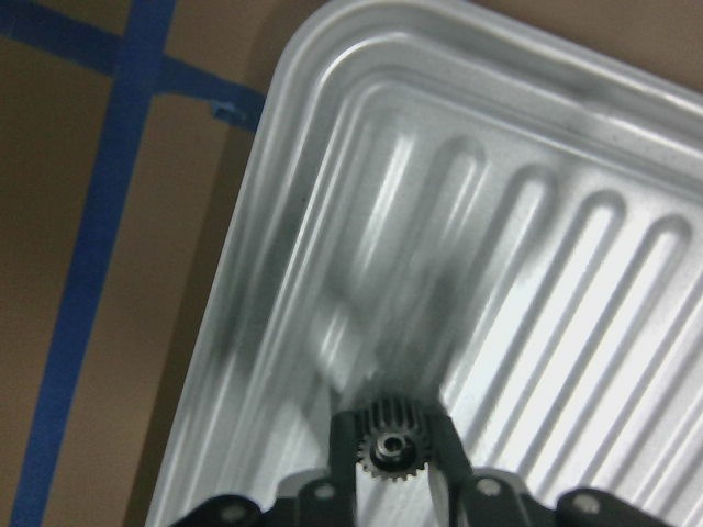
The z-distance from the camera to the spot at <208, 25> is 12 centimetres.
Going straight from the small dark bearing gear at <389, 448> to the ribbed metal tray at <526, 220> covers 8 centimetres.
From the viewpoint of this photo, the small dark bearing gear at <389, 448> is 15 centimetres away.
The distance from the camera to the spot at <479, 155> is 13 centimetres.
Along the camera's viewing axis, the ribbed metal tray at <526, 220> is 13 centimetres out.
The spot at <22, 159> appears at a camera distance of 13 centimetres.
The camera sees the spot at <279, 131> at a depth of 12 centimetres.
